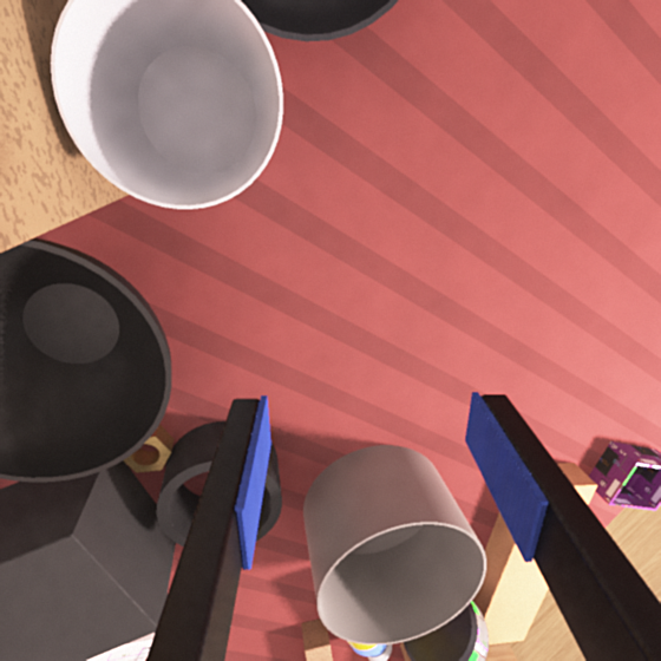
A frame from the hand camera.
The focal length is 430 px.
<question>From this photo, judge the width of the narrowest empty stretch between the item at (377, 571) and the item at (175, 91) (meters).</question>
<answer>0.248</answer>
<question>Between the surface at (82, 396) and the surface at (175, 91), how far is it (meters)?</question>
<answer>0.206</answer>
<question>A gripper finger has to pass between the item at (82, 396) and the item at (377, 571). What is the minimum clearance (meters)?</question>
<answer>0.160</answer>
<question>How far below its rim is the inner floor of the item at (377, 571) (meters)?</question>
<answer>0.086</answer>
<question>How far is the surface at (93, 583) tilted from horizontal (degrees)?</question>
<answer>0</answer>
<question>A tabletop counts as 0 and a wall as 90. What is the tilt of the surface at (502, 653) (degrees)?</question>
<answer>90</answer>
